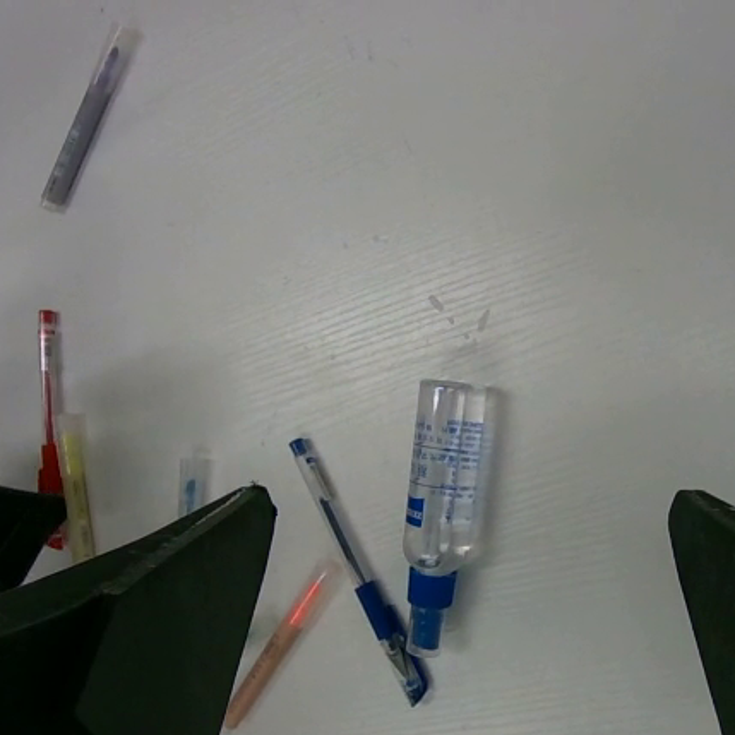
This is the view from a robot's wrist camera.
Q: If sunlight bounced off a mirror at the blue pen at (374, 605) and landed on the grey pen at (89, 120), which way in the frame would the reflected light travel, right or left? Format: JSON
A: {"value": "left"}
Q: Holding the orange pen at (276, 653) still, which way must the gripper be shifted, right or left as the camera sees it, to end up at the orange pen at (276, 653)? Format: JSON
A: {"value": "left"}
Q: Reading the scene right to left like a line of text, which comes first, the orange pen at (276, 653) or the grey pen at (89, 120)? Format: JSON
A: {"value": "the orange pen"}
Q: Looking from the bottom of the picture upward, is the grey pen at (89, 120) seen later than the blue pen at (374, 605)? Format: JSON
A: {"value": "yes"}
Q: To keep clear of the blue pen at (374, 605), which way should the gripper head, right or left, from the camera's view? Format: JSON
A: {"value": "right"}
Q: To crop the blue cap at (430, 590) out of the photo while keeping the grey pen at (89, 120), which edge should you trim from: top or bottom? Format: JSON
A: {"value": "bottom"}
